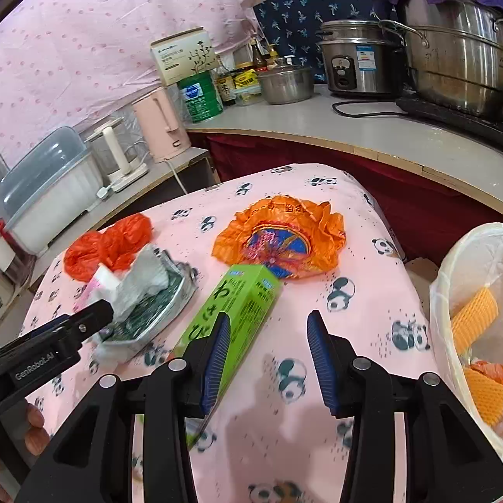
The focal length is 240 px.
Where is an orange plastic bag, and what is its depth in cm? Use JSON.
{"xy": [297, 238], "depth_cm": 23.2}
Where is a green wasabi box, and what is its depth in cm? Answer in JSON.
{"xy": [246, 292], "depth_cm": 18.6}
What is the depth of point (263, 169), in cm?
67.7
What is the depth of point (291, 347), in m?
0.18
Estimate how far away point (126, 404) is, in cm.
6.2
